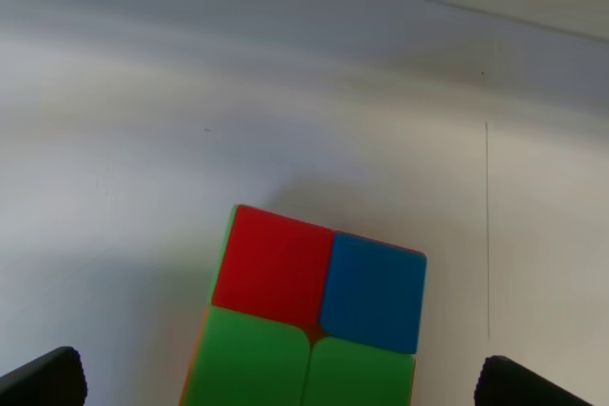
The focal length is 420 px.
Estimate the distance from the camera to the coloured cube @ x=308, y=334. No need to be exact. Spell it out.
Four inches.
